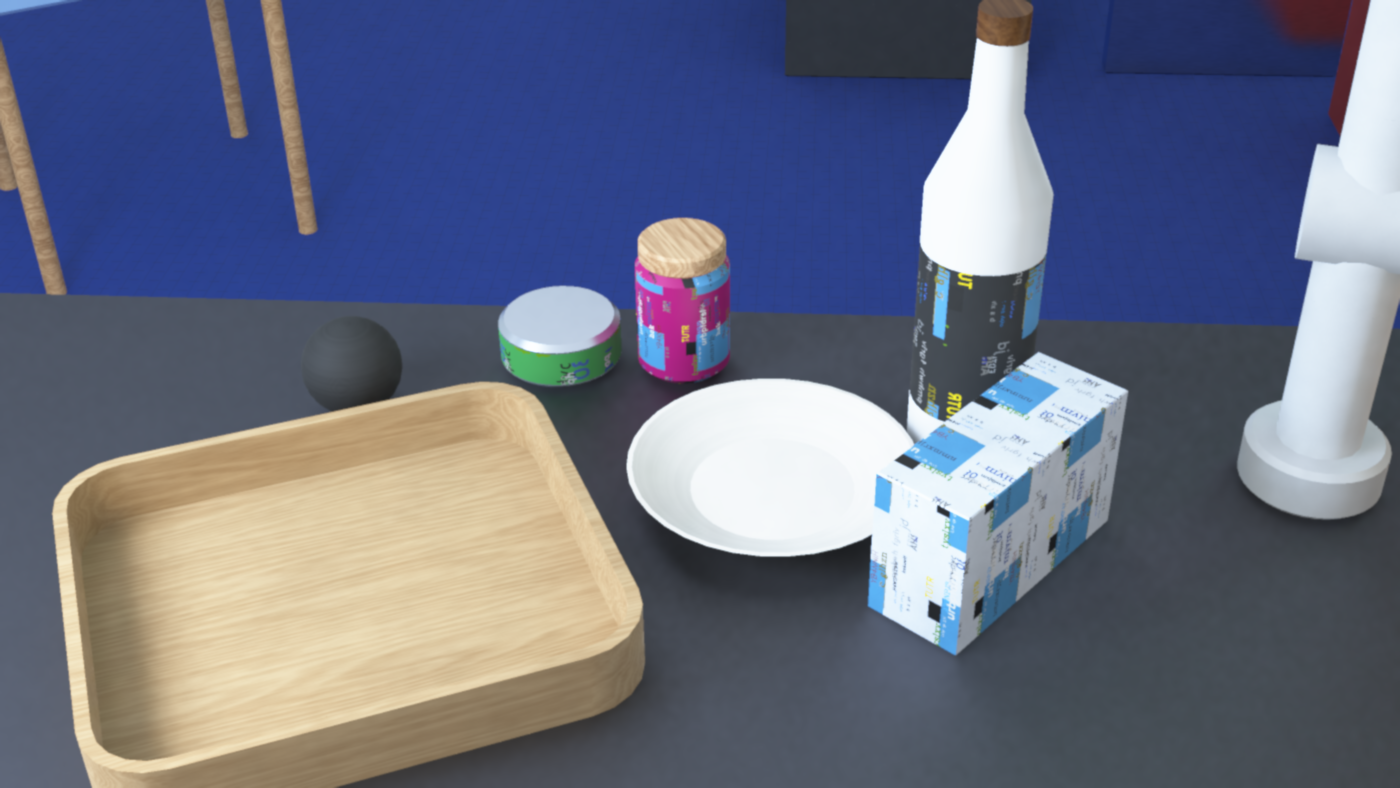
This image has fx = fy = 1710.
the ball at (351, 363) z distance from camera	111 centimetres
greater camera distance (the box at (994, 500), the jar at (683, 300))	the jar
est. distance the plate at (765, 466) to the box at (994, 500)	22 centimetres
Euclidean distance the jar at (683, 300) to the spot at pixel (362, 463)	24 centimetres
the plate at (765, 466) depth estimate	110 centimetres
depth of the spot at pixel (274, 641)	97 centimetres
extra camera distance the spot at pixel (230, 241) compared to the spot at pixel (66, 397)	145 centimetres
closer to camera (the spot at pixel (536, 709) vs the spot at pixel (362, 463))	the spot at pixel (536, 709)
